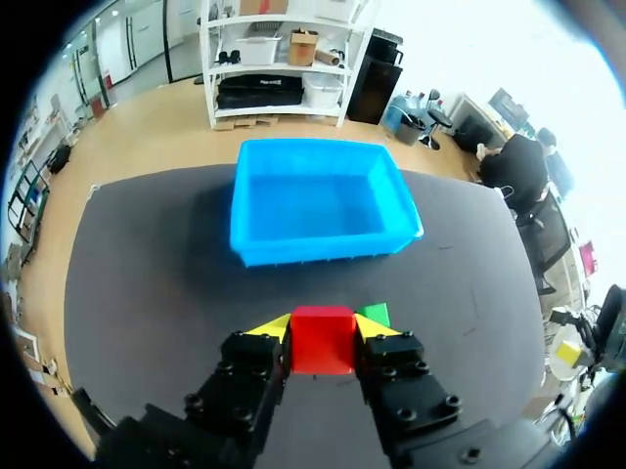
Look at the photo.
Question: In terms of distance from the camera, by what margin does the spot at (316, 392) exceed the red cube near (323, 338) (inches)?
Answer: The spot at (316, 392) sits 4 inches further back.

Question: Distance from camera: which is greater, the spot at (367, 68) or the blue box near (323, 203)?
Answer: The spot at (367, 68), by depth.

Question: Distance of the spot at (254, 199) from camera < 7 inches? Answer yes or no.
Answer: no

Question: Which has the lower depth value, the spot at (492, 289) or the spot at (162, 269)?
Answer: It looks like the spot at (162, 269) is nearer.

Question: camera distance: the spot at (301, 168) less than the spot at (182, 131)? Answer yes or no.
Answer: yes

